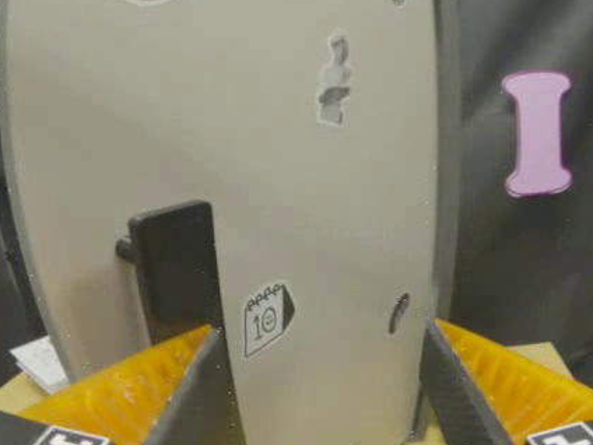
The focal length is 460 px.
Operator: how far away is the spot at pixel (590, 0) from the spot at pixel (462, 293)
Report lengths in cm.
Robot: roughly 84.9 centimeters
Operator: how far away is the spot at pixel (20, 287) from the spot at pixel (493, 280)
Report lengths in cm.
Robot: roughly 124.1 centimeters
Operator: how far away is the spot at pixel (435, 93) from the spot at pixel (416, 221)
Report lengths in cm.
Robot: roughly 13.8 centimeters
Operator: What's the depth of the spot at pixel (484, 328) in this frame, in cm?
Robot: 107.8 centimeters from the camera.
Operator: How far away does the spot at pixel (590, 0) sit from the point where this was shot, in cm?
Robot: It's roughly 75.5 centimeters from the lens.
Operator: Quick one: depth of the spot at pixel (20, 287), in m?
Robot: Estimated at 1.111 meters.
